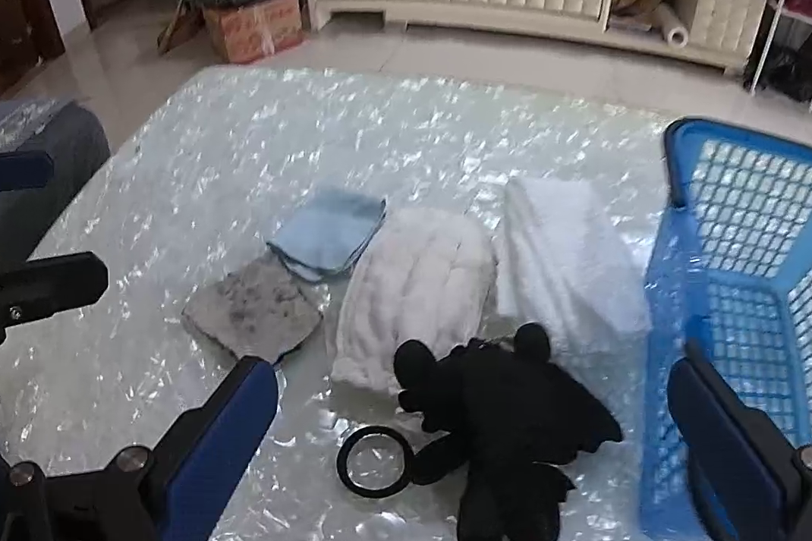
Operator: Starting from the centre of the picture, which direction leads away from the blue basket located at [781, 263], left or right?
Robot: left
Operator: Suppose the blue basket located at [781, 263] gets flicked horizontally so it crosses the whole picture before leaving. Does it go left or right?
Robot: left
